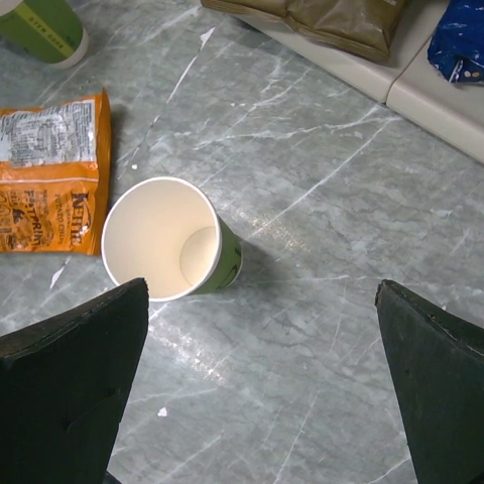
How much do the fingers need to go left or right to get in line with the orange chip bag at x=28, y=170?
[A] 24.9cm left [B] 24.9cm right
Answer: [A] 24.9cm left
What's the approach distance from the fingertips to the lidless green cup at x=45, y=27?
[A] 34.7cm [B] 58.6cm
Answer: [A] 34.7cm
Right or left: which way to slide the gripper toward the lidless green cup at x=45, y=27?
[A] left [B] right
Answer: [A] left
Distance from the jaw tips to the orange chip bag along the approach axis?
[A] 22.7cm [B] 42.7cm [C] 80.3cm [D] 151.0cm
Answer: [A] 22.7cm
